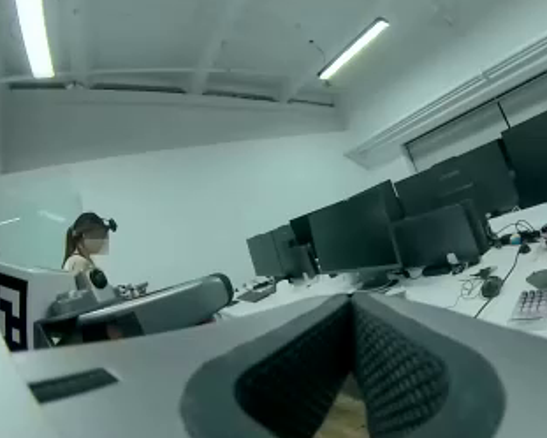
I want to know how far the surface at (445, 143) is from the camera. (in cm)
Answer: I'd estimate 354.5 cm.
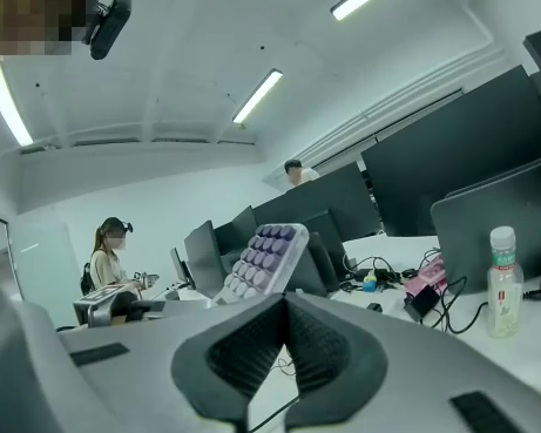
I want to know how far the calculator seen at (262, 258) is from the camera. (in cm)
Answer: I'd estimate 19.3 cm.
